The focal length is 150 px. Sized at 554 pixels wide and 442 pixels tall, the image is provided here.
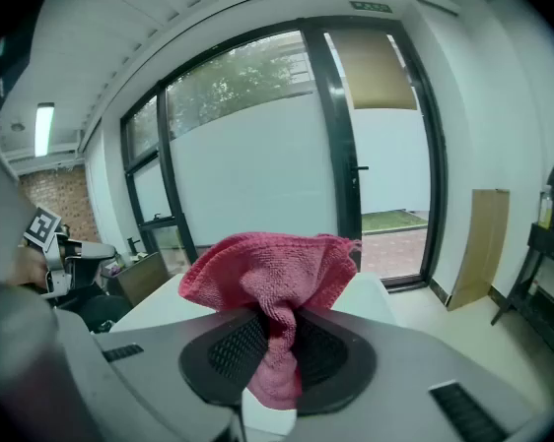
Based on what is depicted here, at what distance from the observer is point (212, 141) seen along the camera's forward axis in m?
1.219

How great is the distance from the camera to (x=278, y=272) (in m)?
0.076

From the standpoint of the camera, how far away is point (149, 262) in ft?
3.496

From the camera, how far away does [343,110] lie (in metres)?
0.882

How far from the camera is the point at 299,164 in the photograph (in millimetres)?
1106

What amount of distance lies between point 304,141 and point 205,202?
1.045 m

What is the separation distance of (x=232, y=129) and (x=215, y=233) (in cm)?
98.6

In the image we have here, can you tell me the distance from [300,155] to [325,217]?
1.717ft

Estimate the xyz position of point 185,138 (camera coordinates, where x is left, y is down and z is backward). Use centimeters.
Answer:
(90.2, -83.0, -127.0)

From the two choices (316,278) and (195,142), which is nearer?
(316,278)

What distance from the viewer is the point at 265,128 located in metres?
1.093

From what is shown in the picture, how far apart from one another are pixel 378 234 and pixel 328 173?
676mm

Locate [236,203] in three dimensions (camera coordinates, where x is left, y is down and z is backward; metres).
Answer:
(0.365, -0.160, -1.313)

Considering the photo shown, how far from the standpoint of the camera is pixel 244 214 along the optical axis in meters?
1.319

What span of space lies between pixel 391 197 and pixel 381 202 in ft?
0.297

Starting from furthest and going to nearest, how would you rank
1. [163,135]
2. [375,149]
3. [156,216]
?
[156,216]
[163,135]
[375,149]

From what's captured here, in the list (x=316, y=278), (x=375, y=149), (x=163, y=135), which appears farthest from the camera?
(x=163, y=135)

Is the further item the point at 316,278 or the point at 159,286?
the point at 159,286

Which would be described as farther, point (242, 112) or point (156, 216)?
point (156, 216)

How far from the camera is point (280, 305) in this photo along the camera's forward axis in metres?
0.076

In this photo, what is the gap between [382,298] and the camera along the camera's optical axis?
53.7 cm

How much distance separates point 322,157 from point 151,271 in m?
1.715

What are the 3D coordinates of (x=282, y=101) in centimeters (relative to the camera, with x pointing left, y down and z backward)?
(-3.3, -93.5, -100.8)
